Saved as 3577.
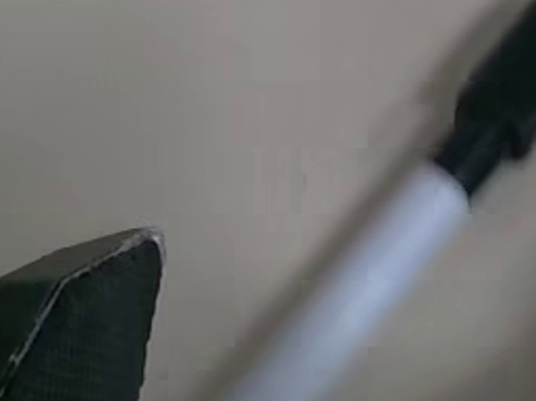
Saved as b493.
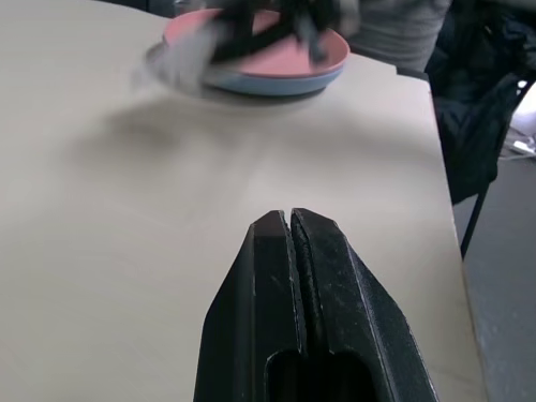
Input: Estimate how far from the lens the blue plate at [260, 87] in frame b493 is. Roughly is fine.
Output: 37cm
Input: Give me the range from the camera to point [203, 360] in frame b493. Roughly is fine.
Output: 6cm
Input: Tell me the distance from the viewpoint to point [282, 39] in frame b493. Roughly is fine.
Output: 27cm
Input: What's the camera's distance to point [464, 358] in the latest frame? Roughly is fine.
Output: 20cm
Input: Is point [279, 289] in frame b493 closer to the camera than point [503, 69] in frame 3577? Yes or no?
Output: yes
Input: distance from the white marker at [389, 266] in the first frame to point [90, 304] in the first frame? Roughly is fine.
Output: 4cm
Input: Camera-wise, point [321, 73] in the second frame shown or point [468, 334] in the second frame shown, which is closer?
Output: point [468, 334] in the second frame shown
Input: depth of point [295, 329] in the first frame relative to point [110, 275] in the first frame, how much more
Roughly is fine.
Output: 2cm
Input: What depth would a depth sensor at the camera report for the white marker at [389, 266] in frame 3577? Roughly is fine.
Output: 11cm
